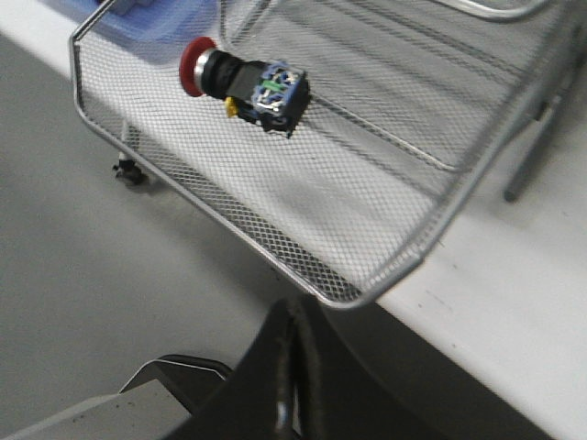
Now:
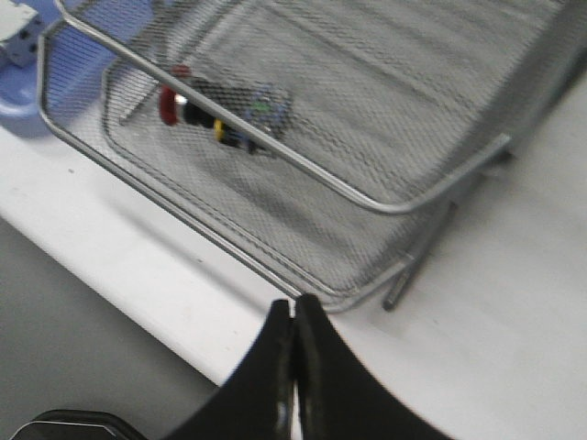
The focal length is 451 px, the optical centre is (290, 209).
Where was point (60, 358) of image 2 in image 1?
[176, 310]
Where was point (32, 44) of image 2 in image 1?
out of view
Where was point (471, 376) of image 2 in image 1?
out of view
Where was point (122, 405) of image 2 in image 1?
[231, 355]
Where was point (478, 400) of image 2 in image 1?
out of view
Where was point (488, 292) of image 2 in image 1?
out of view
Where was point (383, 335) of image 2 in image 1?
[505, 226]
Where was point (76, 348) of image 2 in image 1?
[190, 302]
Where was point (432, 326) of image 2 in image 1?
[561, 218]
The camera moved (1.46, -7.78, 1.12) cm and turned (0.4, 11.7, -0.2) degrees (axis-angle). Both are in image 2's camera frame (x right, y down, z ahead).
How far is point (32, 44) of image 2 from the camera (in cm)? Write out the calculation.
Match in image 1: out of view, so can't triangulate
Estimated depth ≈ 42.7 cm
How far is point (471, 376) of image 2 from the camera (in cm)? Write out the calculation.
Match in image 1: out of view, so can't triangulate
Estimated depth ≈ 32.3 cm
